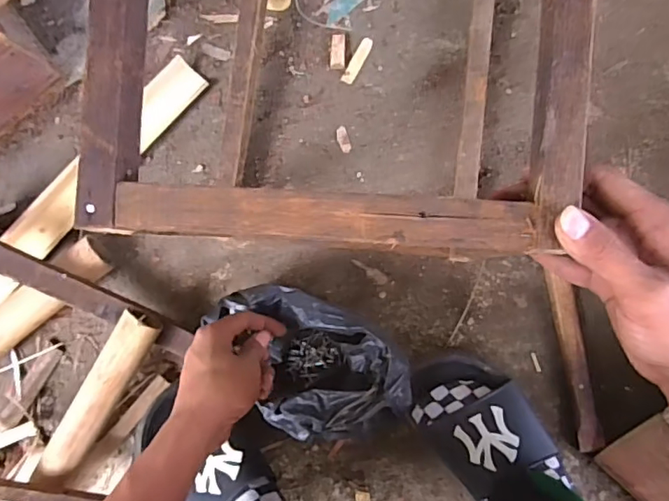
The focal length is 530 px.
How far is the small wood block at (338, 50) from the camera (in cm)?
62.8
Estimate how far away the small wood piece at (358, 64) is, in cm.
62.7
